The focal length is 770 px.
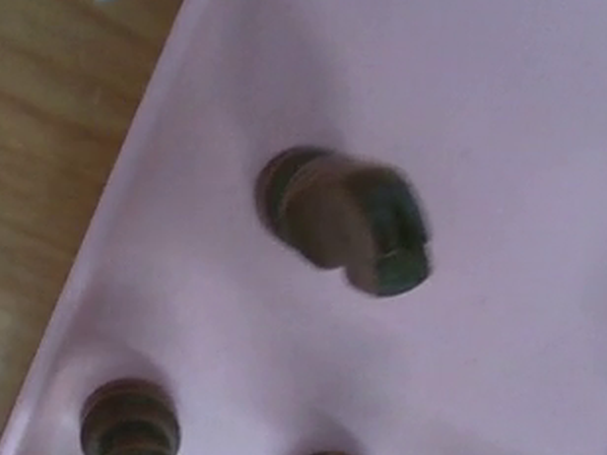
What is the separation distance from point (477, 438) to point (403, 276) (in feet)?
0.214

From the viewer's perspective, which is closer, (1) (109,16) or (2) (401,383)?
(1) (109,16)

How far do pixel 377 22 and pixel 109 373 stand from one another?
7.1 cm

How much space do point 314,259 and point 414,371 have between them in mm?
42

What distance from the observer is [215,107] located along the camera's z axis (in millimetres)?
122

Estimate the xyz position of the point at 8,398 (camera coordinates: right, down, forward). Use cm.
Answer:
(-5.0, 2.9, 12.3)

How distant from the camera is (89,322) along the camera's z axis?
0.400ft

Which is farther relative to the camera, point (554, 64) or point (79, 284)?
point (554, 64)

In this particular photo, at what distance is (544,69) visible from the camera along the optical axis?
0.137m

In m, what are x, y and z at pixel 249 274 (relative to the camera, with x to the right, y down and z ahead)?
(-0.009, 0.008, 0.129)

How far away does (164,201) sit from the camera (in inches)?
4.81

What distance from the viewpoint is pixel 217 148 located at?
123mm

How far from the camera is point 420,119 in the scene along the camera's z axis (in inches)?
5.21

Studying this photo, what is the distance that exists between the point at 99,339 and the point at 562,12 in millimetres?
92

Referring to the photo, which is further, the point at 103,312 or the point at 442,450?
the point at 442,450

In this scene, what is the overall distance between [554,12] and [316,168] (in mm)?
55

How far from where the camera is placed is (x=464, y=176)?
0.448ft

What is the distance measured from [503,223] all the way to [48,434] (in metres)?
0.086

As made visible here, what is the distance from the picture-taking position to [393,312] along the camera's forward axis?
0.137m

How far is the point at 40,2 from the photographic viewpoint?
0.376ft

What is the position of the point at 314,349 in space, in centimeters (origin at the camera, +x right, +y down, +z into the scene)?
(0.2, 2.1, 13.4)
